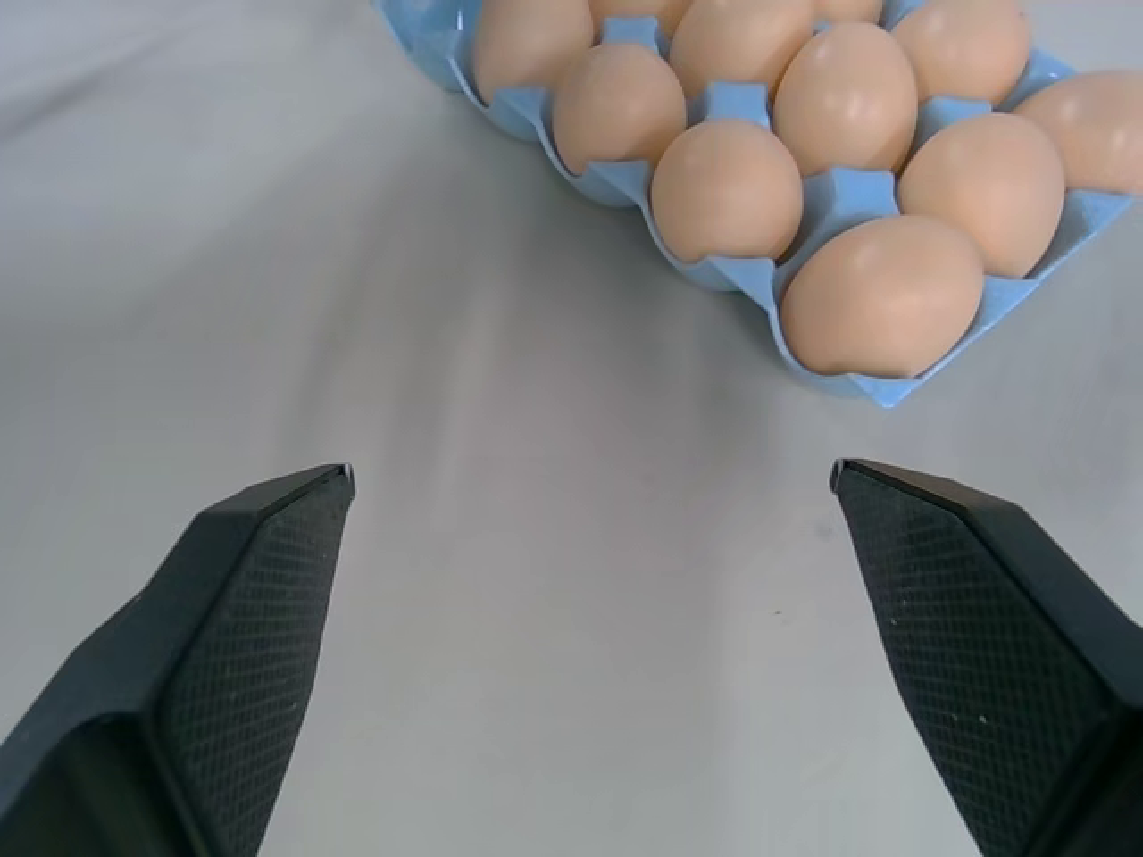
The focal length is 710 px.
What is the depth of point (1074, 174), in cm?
19.7
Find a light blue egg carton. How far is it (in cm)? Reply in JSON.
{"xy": [434, 31], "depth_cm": 24.4}
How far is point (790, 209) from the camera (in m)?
0.19
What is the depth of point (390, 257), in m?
0.23
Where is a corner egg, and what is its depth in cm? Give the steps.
Location: (986, 174)
Edges: (931, 141), (1057, 230)
Size in pixels = √((1057 − 931)² + (230 − 141)²) = 154 px
Real size ≈ 4.0 cm
Distance = focal length × real size / size in pixels = 710 × 4.0 / 154 = 18.4 cm
